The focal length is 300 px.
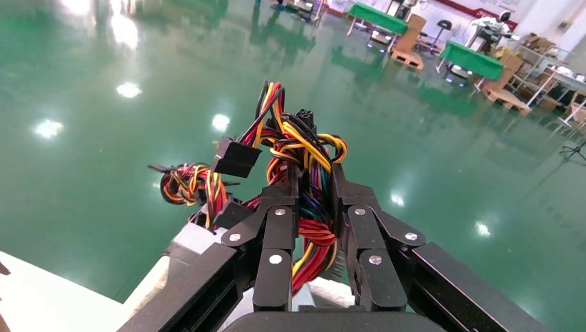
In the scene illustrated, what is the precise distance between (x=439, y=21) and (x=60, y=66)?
6.994 metres

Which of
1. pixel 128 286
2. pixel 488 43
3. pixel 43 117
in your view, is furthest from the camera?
pixel 488 43

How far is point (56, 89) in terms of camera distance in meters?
1.960

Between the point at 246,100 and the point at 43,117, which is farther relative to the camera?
the point at 246,100

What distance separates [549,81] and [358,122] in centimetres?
532.2

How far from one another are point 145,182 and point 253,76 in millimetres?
1670

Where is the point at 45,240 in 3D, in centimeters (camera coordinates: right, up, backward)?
(-105.8, -30.1, -126.7)

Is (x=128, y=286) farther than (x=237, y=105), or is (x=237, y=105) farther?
(x=237, y=105)

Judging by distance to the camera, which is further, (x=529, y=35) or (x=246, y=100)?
(x=529, y=35)

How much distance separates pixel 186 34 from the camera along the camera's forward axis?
10.433ft

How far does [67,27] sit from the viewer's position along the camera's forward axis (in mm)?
2569

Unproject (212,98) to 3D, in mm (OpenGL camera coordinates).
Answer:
(-668, 572, -2433)

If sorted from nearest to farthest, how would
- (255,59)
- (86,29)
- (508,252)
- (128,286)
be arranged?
(128,286) → (508,252) → (86,29) → (255,59)

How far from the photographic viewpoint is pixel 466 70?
5.789 metres

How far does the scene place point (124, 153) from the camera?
1.739 metres

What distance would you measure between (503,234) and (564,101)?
17.859 feet

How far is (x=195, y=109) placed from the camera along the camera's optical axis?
7.429ft

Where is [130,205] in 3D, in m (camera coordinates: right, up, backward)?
(-0.830, -0.183, -1.508)

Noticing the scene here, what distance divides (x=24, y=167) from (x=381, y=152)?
245.7cm

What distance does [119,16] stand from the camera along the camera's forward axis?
9.868ft

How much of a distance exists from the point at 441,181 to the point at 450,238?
0.688 meters

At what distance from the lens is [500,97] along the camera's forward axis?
17.257ft

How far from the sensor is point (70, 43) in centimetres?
240.9
